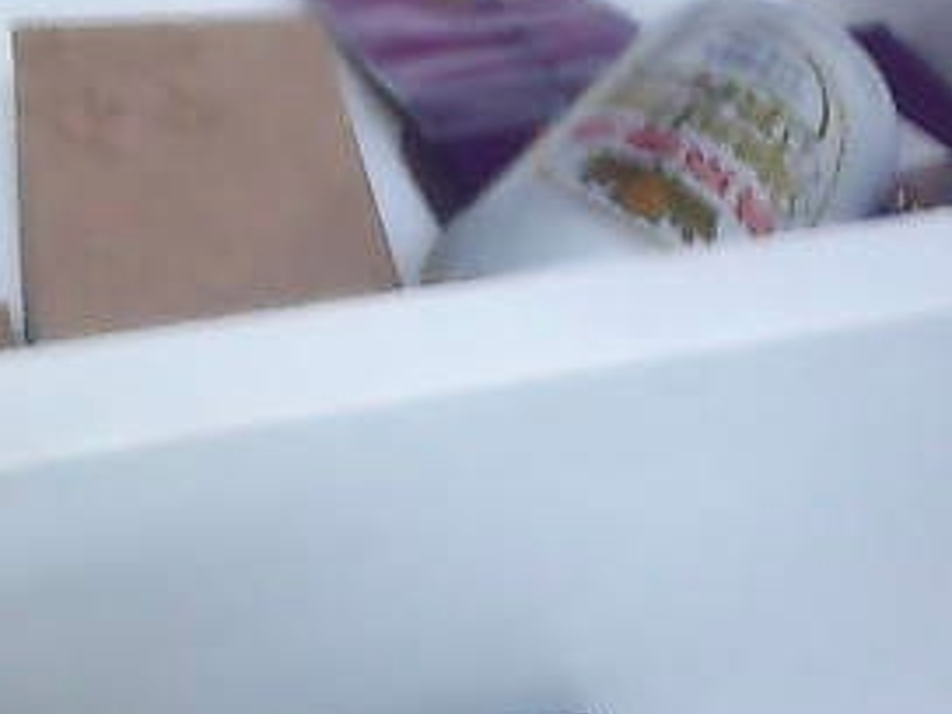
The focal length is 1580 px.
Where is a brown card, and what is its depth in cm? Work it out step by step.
Location: (194, 187)
Edges: (22, 185), (356, 148)
Span in the image = √((356 - 22)² + (185 - 148)²) = 336 px
Real span ≈ 8.0 cm
Distance = focal length × real span / span in the image = 1580 × 8.0 / 336 = 37.6 cm
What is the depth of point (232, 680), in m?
0.206
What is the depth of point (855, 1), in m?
0.477
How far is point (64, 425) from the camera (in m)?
0.175
